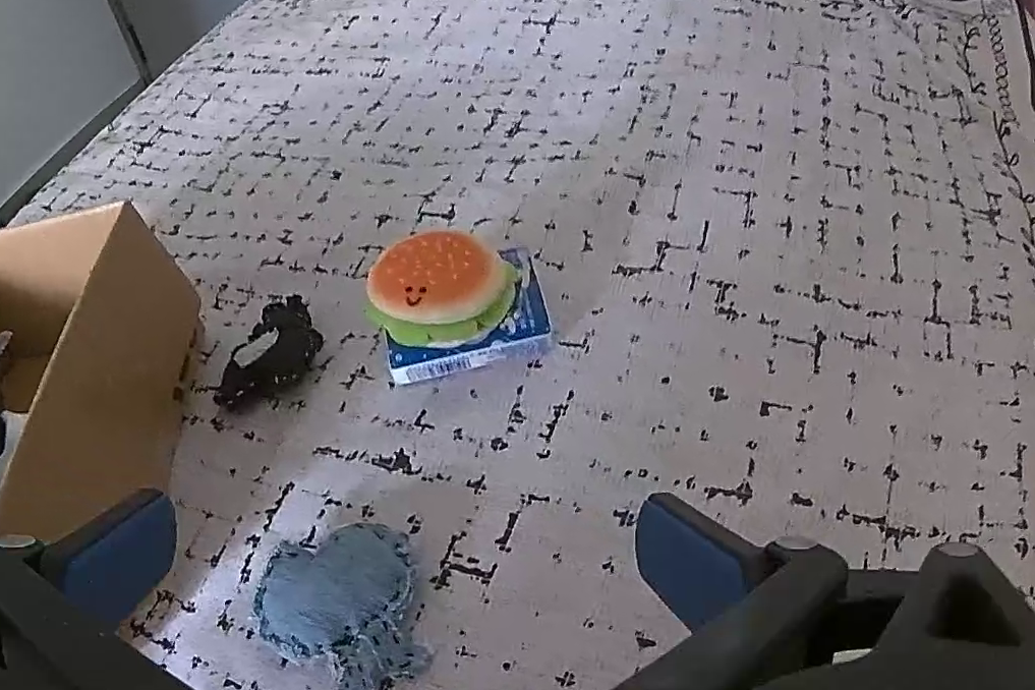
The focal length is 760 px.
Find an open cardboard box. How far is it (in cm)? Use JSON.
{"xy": [108, 306], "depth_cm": 31.8}
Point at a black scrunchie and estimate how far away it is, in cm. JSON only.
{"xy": [271, 357], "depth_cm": 35.9}
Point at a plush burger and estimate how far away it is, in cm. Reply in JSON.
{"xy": [439, 288], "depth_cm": 30.5}
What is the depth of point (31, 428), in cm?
25.8
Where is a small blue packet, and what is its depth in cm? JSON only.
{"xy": [484, 347], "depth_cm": 32.7}
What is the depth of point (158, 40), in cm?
169.3
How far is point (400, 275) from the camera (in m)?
0.317
